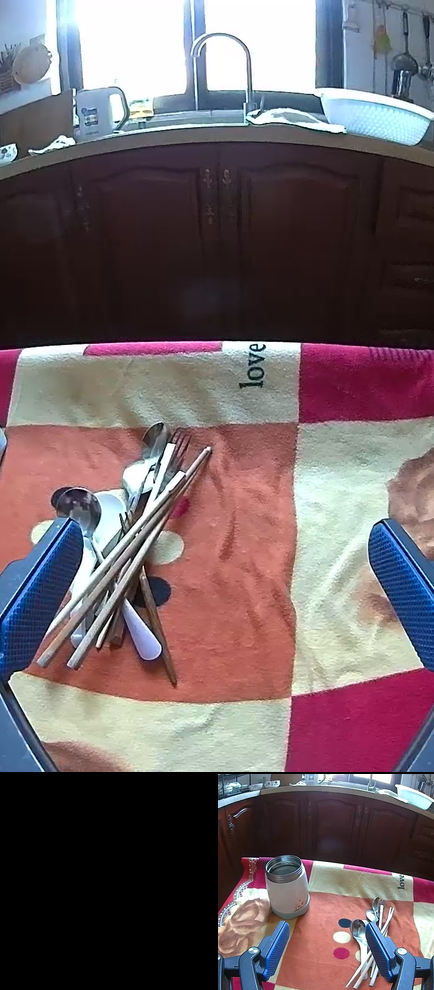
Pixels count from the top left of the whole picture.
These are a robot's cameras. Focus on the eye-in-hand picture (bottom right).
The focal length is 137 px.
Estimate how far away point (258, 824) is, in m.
0.96
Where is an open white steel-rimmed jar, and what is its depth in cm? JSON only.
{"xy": [287, 888], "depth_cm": 26.9}
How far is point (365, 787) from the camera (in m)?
1.07
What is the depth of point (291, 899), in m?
0.29
